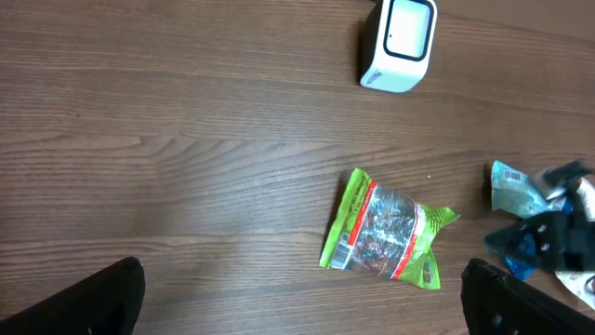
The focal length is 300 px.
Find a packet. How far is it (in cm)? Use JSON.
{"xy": [385, 227], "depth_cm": 40.1}
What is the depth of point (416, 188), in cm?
48.0
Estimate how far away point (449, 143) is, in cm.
51.3
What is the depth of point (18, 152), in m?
0.338
